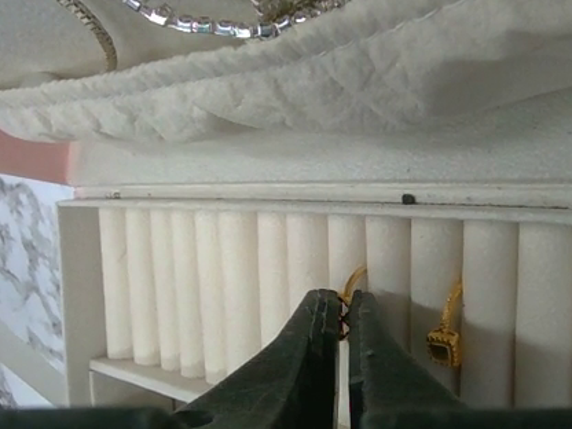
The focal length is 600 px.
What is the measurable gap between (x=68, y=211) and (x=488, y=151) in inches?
6.56

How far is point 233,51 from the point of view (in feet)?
0.301

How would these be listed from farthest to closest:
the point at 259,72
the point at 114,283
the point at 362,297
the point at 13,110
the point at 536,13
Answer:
1. the point at 114,283
2. the point at 13,110
3. the point at 362,297
4. the point at 259,72
5. the point at 536,13

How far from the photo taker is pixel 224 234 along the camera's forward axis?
0.610 feet

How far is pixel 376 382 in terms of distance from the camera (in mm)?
86

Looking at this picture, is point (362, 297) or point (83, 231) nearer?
point (362, 297)

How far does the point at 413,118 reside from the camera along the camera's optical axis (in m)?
0.093

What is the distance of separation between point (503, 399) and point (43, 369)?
0.169 m

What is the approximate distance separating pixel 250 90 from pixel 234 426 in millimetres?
54

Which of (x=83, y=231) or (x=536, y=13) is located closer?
(x=536, y=13)

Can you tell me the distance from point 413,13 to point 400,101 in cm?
1.7

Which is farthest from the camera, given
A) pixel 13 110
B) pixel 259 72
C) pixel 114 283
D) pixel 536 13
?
pixel 114 283

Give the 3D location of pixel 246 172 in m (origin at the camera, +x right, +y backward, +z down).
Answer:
(-0.010, -0.165, -0.011)

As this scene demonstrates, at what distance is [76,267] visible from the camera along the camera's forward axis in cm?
23.3

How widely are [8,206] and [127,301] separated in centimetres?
29.1

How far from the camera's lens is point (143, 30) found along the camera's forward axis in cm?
10.4

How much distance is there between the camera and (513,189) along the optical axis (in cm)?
10.8

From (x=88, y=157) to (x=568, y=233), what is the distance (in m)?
0.163

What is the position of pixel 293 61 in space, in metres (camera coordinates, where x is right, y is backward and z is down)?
(0.001, -0.087, -0.022)

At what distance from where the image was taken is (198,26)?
90 mm

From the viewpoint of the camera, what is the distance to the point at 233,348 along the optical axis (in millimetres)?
186

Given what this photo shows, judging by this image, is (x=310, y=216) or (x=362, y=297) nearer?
(x=362, y=297)

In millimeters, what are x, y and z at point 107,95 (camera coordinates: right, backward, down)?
(-35, -126, -24)
